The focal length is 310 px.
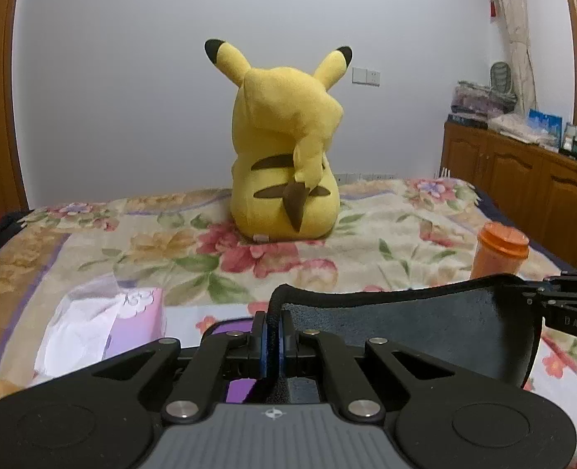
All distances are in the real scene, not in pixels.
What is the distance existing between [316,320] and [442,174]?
1985mm

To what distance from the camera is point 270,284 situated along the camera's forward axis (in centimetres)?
50.7

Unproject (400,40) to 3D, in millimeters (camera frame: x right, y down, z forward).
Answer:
(667, -1139, 1459)

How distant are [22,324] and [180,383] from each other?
0.464 meters

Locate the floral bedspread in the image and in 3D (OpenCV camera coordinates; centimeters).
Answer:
(190,250), at (-19.9, 3.2, 60.2)

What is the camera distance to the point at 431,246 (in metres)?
0.649

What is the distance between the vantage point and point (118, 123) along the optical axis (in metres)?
1.351

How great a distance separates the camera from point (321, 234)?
25.60 inches

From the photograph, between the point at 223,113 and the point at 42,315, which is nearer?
the point at 42,315

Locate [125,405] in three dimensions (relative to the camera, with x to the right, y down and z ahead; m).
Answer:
(-0.036, 0.038, 0.053)

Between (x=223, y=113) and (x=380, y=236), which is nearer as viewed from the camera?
(x=380, y=236)

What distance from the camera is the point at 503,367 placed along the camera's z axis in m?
0.185

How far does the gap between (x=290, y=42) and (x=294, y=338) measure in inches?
64.54

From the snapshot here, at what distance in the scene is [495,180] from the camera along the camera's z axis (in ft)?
4.540

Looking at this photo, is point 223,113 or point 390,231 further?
point 223,113

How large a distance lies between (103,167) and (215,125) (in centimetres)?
65.9

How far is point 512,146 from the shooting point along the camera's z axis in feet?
4.017

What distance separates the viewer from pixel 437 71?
61.77 inches
